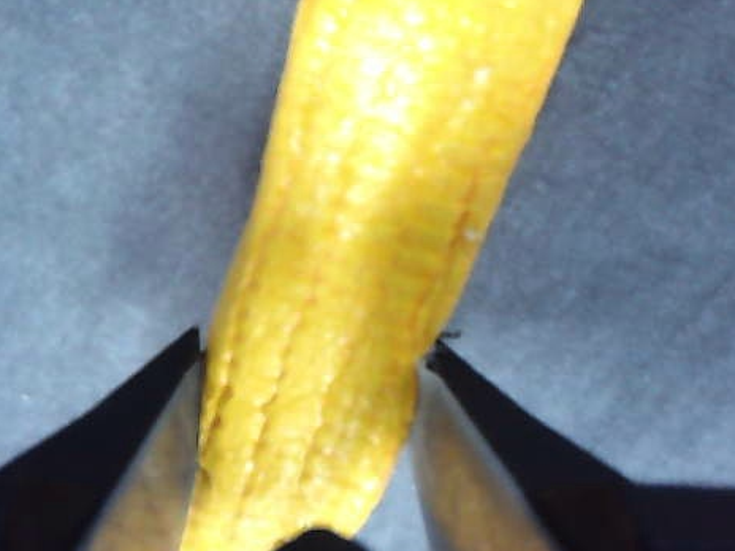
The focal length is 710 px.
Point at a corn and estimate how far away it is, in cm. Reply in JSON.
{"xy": [401, 195], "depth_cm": 10.7}
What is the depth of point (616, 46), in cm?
13.7
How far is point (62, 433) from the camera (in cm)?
9.5
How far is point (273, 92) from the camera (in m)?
0.140
